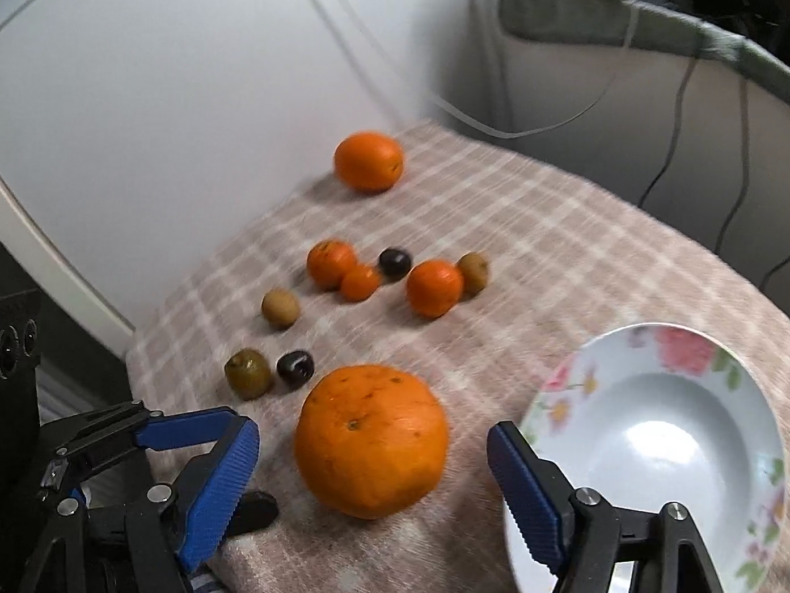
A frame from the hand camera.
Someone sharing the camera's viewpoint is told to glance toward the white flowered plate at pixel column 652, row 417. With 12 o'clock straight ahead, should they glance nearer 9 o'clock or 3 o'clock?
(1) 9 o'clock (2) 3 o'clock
2
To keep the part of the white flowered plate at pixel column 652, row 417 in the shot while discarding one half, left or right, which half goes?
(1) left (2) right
1
